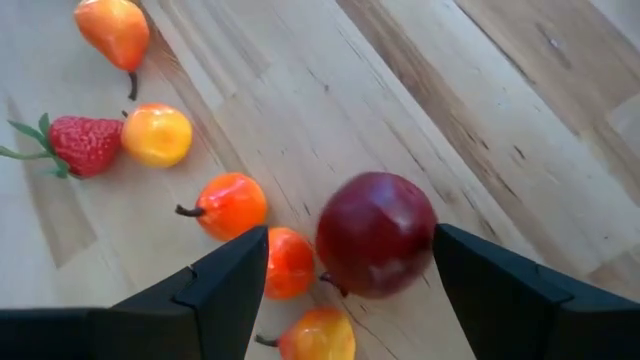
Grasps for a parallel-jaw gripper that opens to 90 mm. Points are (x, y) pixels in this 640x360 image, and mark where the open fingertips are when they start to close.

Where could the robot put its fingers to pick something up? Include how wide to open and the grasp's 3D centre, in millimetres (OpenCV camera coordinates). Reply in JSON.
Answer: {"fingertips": [[162, 186], [180, 94]], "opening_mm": 50, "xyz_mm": [-82, -21, 170]}

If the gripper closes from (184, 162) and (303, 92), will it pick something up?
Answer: No

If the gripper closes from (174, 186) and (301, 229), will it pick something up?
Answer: No

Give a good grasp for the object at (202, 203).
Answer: [[234, 262], [240, 153]]

